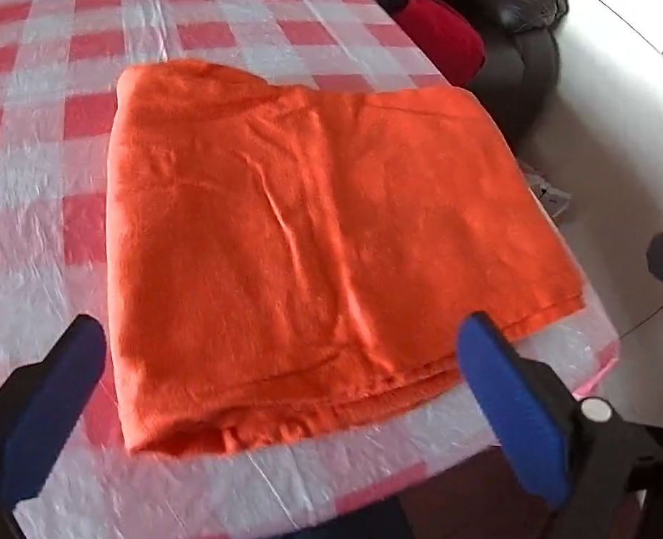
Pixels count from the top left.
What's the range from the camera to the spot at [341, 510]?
Roughly 212 millimetres.
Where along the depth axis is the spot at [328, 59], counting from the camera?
Somewhere near 413 millimetres.
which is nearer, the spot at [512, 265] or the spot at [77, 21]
The spot at [512, 265].
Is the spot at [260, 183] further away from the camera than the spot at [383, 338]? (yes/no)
Yes.
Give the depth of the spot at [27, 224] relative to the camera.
It's roughly 236 millimetres from the lens.
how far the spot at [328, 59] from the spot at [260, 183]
Roughly 212 millimetres in a straight line.
